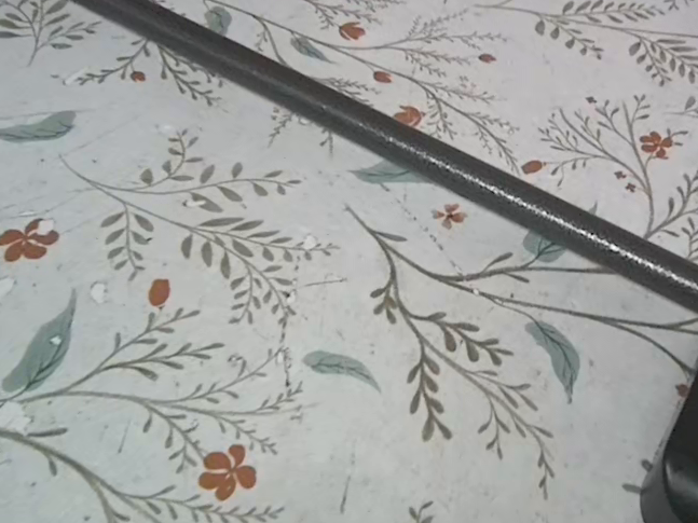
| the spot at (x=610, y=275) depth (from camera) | 9.0 inches |
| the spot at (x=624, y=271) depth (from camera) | 8.8 inches |
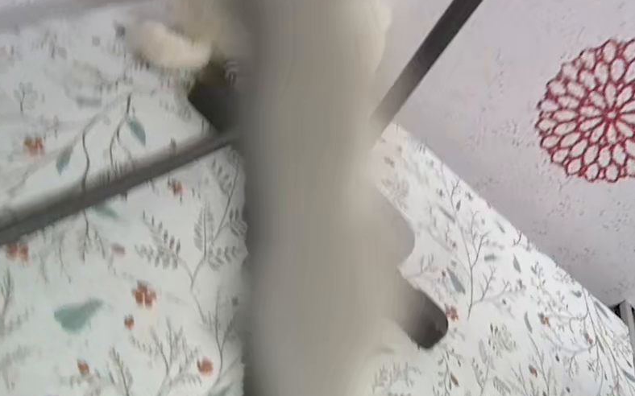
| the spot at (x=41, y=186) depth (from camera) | 13.9 inches |
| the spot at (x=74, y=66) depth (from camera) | 17.7 inches |
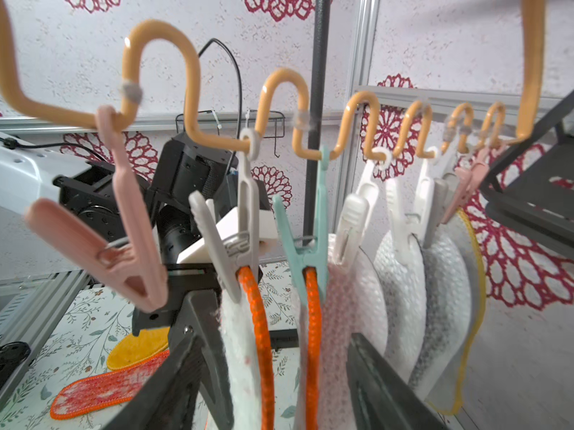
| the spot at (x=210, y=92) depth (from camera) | 21.3 inches |
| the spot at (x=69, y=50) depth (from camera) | 17.5 inches |
